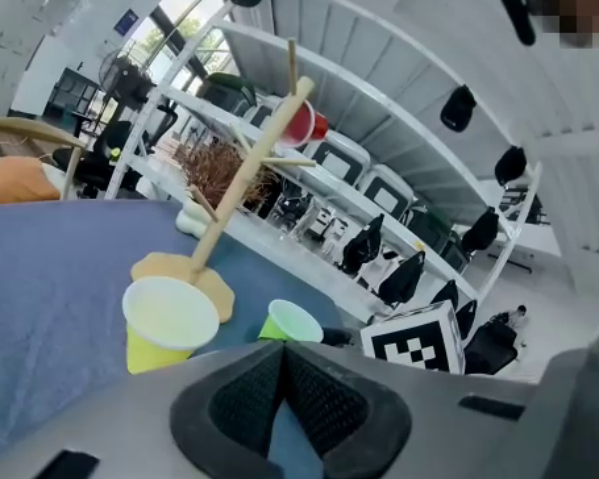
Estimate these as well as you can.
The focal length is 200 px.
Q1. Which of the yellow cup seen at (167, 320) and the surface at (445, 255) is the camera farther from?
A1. The surface at (445, 255), I'd say.

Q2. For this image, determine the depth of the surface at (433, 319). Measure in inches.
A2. Maybe 4.9 inches.

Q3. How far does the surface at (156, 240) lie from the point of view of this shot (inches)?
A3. I'd say 12.6 inches.

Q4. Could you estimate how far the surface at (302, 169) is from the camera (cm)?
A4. Depth: 75.4 centimetres.

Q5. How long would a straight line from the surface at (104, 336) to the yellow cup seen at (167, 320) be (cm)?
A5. Around 8.8 centimetres.

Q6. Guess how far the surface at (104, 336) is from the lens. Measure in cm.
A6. About 12.1 centimetres from the camera.

